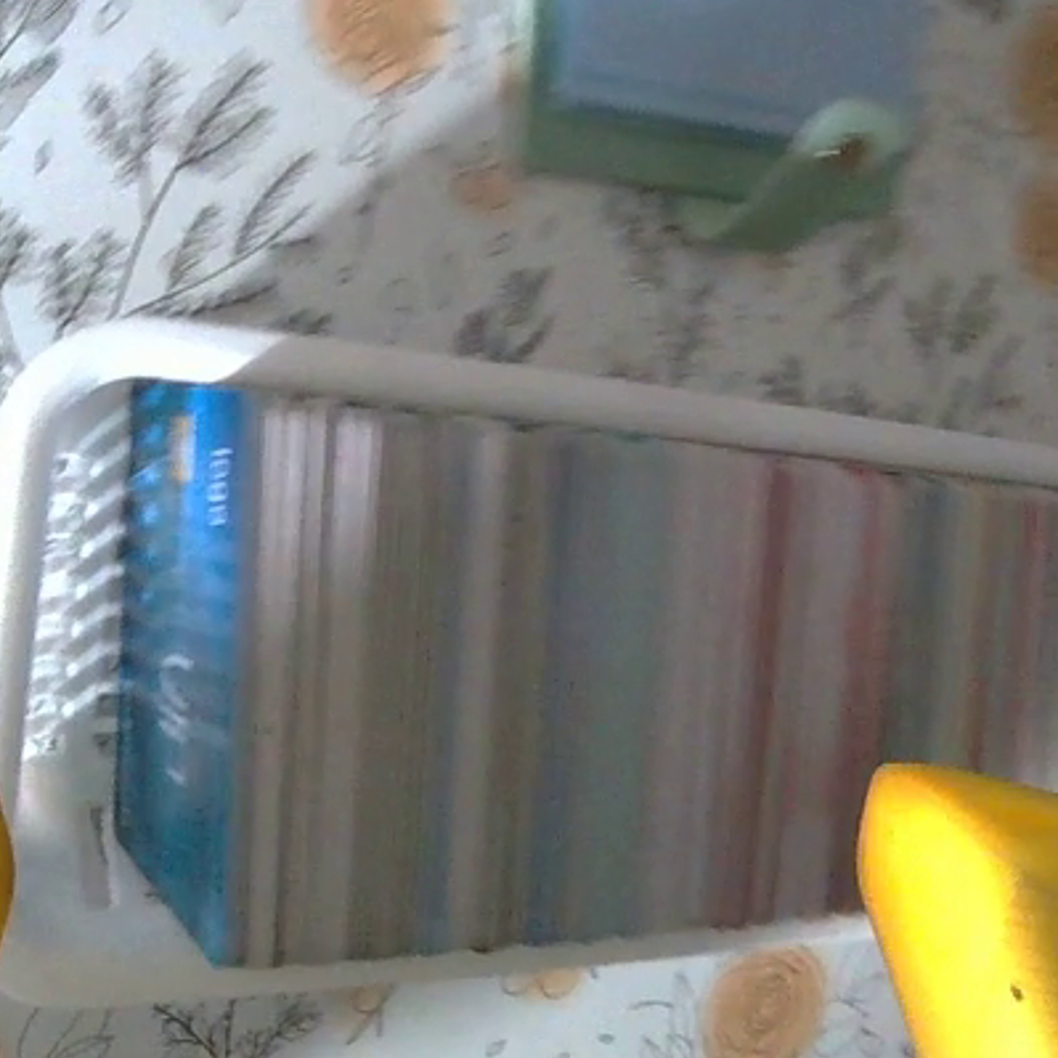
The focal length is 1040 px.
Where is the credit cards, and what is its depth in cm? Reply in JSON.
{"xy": [184, 666], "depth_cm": 16.3}
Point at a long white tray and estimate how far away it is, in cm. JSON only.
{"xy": [632, 438], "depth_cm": 17.2}
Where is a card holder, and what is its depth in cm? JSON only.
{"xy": [733, 3], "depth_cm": 22.5}
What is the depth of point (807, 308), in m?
0.253
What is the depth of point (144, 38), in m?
0.191
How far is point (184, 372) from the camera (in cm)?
15.8
